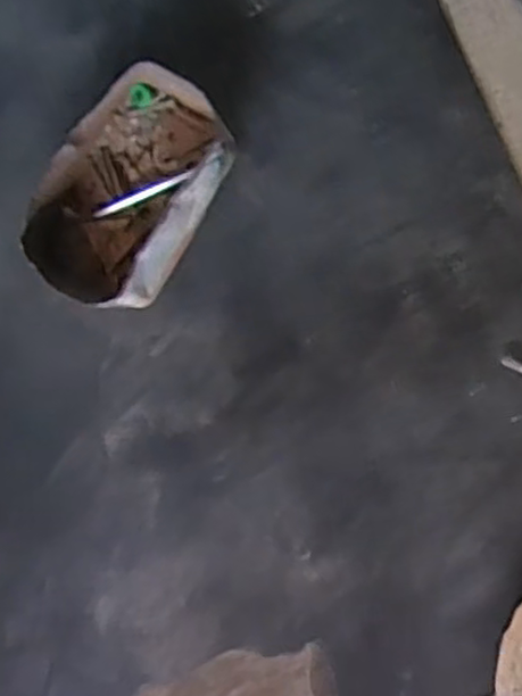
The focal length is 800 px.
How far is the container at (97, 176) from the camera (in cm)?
63.9
